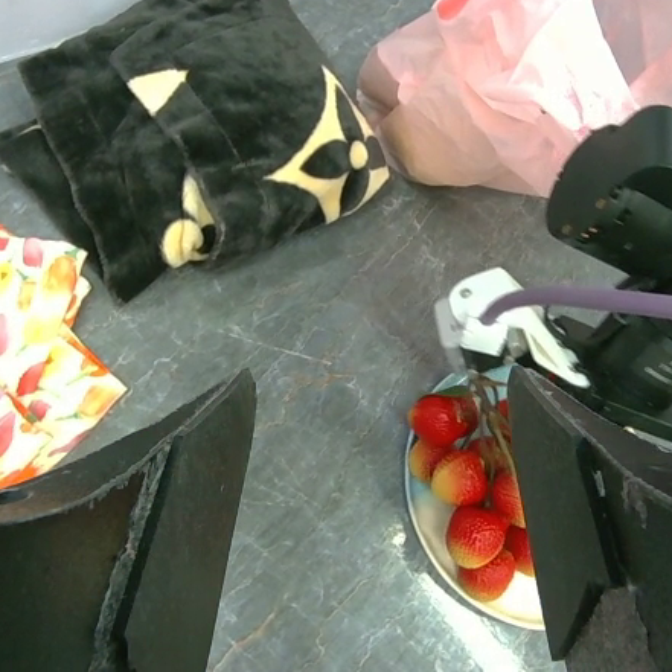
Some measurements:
Prompt: Hey, quick one: is the plate near 518,607 or the pink plastic bag near 541,43 closer to the gripper's fingertips?
Response: pink plastic bag

Prompt: To reach the black patterned cloth near 197,134, does the pink plastic bag near 541,43 need to go left or right, judging by the image?
Response: left

Prompt: with the black patterned cloth near 197,134 as reference, is the plate near 518,607 up or down in the image
Response: down

